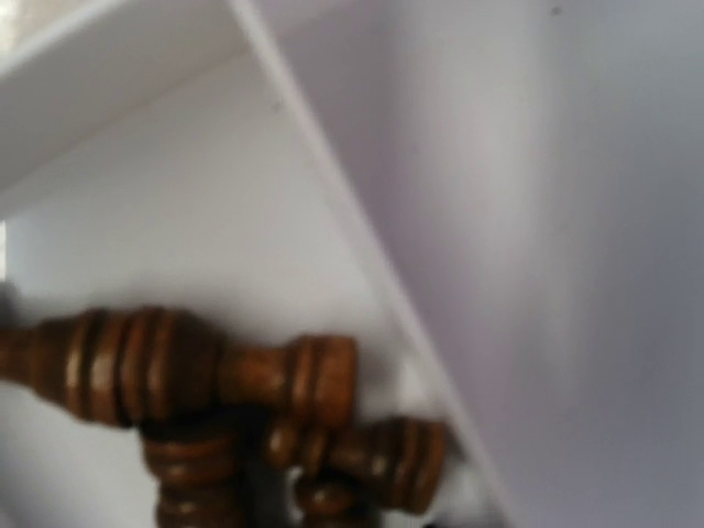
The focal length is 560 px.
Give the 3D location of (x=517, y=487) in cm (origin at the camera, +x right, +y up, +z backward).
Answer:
(3.0, -4.0, -9.4)

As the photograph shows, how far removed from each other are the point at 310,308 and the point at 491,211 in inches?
1.21

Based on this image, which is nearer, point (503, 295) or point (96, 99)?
point (96, 99)

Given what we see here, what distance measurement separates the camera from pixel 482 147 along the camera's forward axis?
0.081m

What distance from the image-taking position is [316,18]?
0.075m

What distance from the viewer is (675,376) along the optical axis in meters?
0.093

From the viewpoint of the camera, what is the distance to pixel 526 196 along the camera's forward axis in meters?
0.083

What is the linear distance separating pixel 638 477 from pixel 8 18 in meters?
0.134

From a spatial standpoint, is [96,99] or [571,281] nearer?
[96,99]

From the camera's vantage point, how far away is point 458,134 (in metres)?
0.081

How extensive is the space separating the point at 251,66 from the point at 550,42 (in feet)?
0.147

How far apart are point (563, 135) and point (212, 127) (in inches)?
2.07

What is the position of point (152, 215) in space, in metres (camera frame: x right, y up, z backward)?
(-0.028, 0.007, -0.078)

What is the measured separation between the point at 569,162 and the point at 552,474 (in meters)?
0.055

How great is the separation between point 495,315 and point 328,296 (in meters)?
0.027

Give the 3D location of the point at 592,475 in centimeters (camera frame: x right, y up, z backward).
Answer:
(4.5, -3.9, -9.5)

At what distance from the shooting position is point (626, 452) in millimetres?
95

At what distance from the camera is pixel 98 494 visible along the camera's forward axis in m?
0.085

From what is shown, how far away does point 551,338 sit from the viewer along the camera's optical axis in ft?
0.290

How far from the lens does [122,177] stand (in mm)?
77

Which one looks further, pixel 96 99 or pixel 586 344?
pixel 586 344
